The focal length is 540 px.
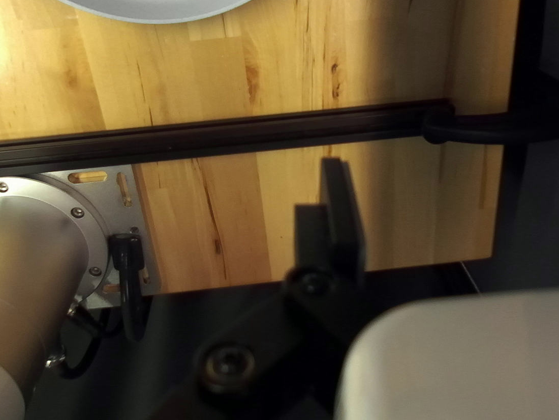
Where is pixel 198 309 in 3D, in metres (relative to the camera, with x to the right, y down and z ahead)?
(-0.078, 0.095, 0.521)

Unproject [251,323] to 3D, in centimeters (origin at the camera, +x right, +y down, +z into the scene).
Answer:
(-0.5, 2.1, 10.3)

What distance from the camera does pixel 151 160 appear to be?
383mm

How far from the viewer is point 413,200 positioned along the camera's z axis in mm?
435

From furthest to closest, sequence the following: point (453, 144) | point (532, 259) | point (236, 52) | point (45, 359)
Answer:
point (532, 259), point (453, 144), point (236, 52), point (45, 359)

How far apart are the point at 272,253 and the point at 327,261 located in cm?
34.1

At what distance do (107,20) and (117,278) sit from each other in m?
0.208

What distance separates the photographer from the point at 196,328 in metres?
0.529

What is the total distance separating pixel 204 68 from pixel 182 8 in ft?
0.151

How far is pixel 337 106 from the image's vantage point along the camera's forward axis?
389mm

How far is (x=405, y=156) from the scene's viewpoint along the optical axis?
16.30 inches

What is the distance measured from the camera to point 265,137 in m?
0.386

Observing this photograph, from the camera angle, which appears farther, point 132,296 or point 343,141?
point 132,296

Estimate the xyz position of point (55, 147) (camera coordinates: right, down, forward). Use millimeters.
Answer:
(-161, -45, 386)

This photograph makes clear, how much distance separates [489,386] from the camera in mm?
67

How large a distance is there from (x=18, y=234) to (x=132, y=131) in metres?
0.103

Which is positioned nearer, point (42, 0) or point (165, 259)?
point (42, 0)

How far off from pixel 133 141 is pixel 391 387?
342 mm

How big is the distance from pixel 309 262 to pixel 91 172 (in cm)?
33.0

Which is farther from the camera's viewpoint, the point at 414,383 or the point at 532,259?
the point at 532,259

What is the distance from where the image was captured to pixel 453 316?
0.076 meters

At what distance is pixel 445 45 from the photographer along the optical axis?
37.1cm

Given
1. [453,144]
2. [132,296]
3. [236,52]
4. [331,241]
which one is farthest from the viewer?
[132,296]
